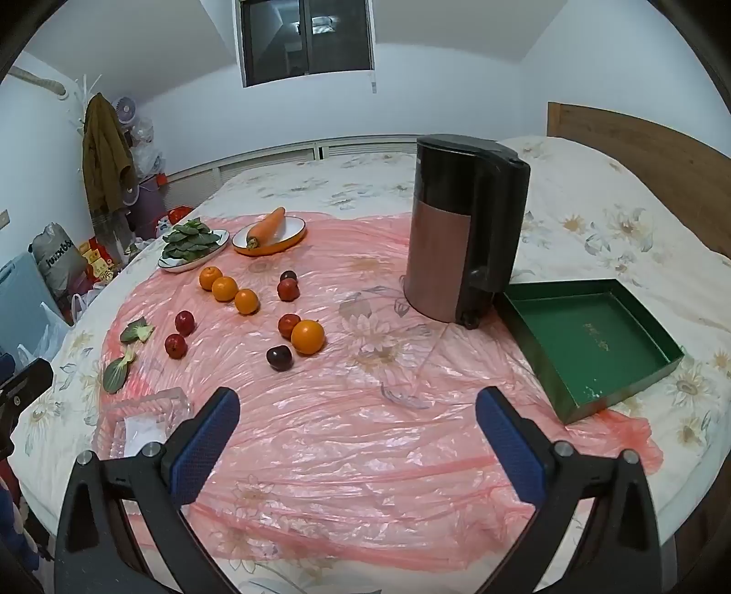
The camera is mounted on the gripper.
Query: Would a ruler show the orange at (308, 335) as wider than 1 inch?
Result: yes
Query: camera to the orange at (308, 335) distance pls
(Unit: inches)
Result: 12.5 inches
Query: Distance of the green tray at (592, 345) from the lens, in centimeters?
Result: 29.0 centimeters
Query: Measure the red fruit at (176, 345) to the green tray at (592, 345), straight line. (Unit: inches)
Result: 22.8 inches
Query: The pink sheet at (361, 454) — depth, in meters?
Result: 0.213 meters
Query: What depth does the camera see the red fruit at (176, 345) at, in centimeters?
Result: 32.5 centimeters
